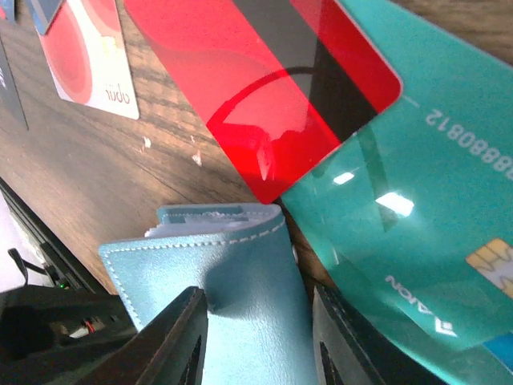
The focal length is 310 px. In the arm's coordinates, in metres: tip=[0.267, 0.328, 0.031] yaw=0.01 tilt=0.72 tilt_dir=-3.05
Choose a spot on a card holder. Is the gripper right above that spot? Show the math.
Card holder: at (230, 250)
Going straight down, the gripper lands at: (260, 305)
Error right in the picture ~ -0.009 m
Error up in the picture ~ 0.018 m
Picture right, in the arm's axes = (cos(yaw), sin(yaw)) = (cos(0.01), sin(0.01)) = (1.000, 0.010)
Picture up, in the arm's axes = (-sin(yaw), cos(yaw)) = (-0.010, 1.000)
Move = error right * picture right + error up * picture up = -0.009 * (1.000, 0.010) + 0.018 * (-0.010, 1.000) = (-0.009, 0.018) m
Goal = tip + move = (0.267, 0.328) + (-0.009, 0.018) = (0.258, 0.346) m
Distance to move = sqrt((-0.009)**2 + 0.018**2) = 0.02012 m
Lined up (within 0.02 m)? 0.02012 >= 0.02, so no
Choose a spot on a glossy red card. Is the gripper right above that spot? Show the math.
Glossy red card: at (284, 78)
Going straight down, the gripper lands at: (260, 305)
Error right in the picture ~ -0.003 m
Error up in the picture ~ 0.064 m
Picture right, in the arm's axes = (cos(yaw), sin(yaw)) = (cos(0.01), sin(0.01)) = (1.000, 0.010)
Picture up, in the arm's axes = (-sin(yaw), cos(yaw)) = (-0.010, 1.000)
Move = error right * picture right + error up * picture up = -0.003 * (1.000, 0.010) + 0.064 * (-0.010, 1.000) = (-0.004, 0.064) m
Goal = tip + move = (0.267, 0.328) + (-0.004, 0.064) = (0.263, 0.392) m
Distance to move = sqrt((-0.004)**2 + 0.064**2) = 0.064 m
Lined up (within 0.02 m)? 0.064 >= 0.02, so no
